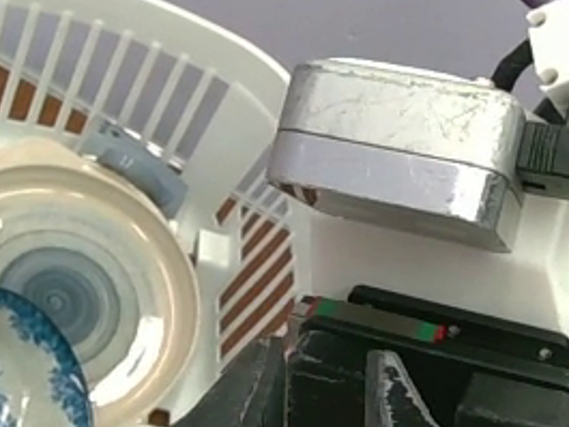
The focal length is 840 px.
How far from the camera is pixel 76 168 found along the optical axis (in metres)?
0.58

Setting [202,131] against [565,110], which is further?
[202,131]

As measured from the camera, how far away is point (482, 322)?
6.86 inches

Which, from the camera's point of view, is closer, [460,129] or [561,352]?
[460,129]

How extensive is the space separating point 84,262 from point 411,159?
0.46 meters

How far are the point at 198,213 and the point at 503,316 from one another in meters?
0.53

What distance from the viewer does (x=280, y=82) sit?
0.64 metres

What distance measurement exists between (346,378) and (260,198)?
1.741ft

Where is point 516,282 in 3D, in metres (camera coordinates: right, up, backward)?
(0.048, -0.014, -0.167)

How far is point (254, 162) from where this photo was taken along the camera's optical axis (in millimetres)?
666

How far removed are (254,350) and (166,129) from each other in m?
0.58

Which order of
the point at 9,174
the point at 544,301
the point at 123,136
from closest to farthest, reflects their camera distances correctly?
the point at 544,301, the point at 9,174, the point at 123,136

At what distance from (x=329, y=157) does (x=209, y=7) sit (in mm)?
621

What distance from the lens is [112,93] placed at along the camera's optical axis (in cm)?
69.0

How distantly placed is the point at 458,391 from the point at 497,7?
0.55m

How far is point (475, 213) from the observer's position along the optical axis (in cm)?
13.3

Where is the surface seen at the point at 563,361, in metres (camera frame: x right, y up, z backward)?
(0.059, -0.031, -0.170)

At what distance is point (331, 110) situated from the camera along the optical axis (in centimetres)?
14.3

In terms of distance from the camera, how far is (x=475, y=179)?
0.439 feet

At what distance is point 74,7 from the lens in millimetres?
614

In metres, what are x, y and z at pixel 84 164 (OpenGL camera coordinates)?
(-0.134, 0.033, -0.587)

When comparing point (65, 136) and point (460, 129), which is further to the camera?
point (65, 136)

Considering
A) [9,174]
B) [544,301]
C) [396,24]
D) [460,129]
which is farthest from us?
[396,24]
